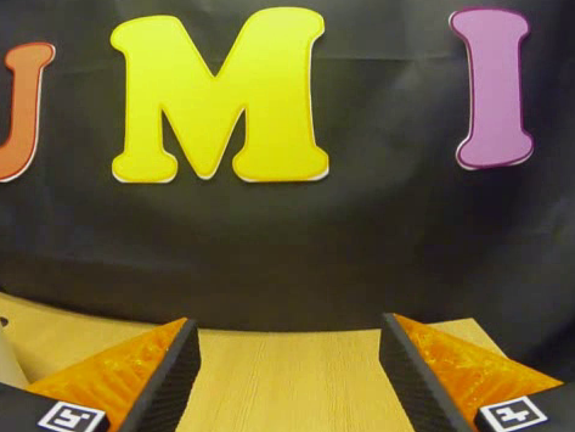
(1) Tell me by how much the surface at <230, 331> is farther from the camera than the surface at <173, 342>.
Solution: roughly 59.2 centimeters
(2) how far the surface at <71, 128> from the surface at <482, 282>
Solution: roughly 82.4 centimeters
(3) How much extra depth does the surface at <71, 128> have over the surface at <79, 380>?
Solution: roughly 50.6 centimeters
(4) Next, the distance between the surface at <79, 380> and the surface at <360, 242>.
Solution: roughly 57.3 centimeters
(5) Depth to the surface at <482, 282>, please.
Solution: roughly 67.1 centimeters
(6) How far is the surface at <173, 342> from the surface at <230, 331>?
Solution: roughly 63.0 centimeters
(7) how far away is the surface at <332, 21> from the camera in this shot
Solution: roughly 55.2 centimeters
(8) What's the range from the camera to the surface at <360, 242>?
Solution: roughly 64.2 centimeters
